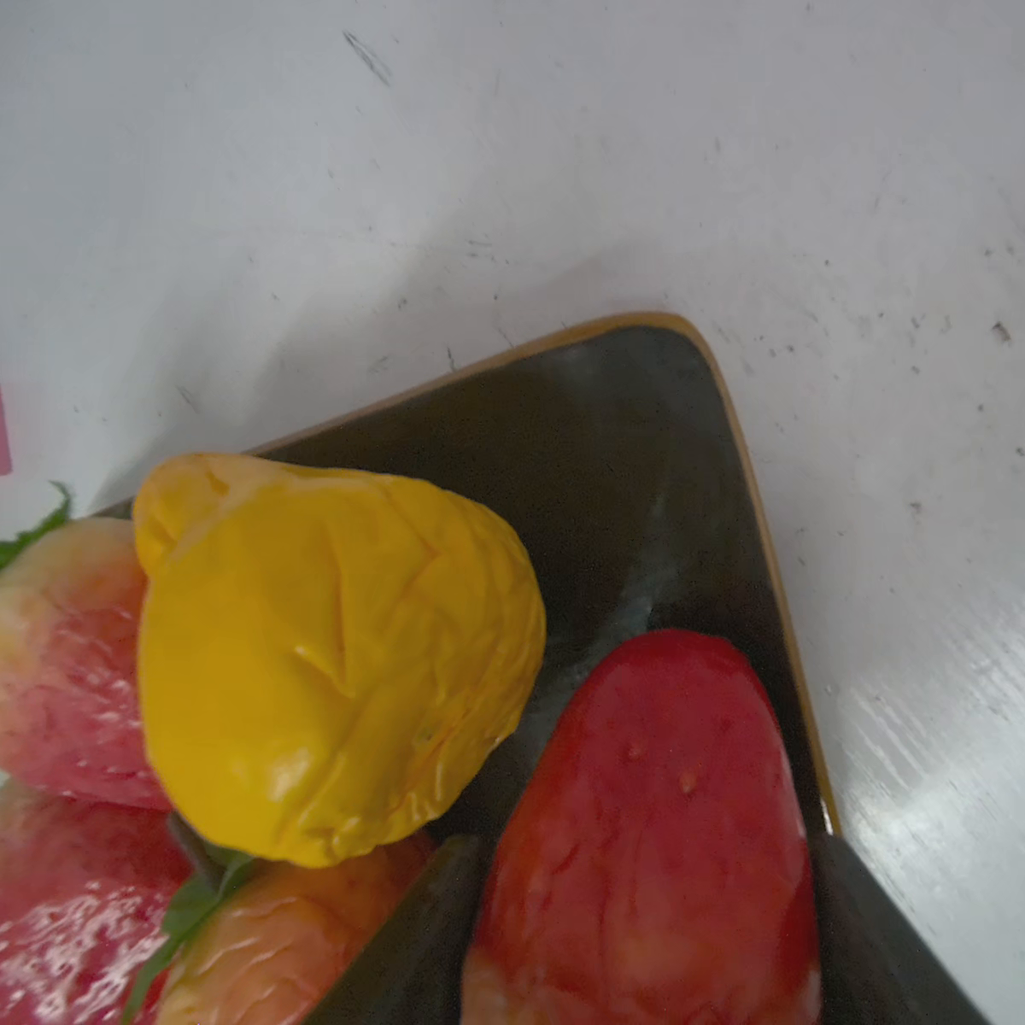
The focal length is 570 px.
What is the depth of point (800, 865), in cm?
7.7
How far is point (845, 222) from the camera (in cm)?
10.6
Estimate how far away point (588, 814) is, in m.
0.08
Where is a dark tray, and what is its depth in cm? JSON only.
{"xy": [582, 432], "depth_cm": 11.5}
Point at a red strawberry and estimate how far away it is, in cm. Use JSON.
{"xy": [696, 838], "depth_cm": 7.4}
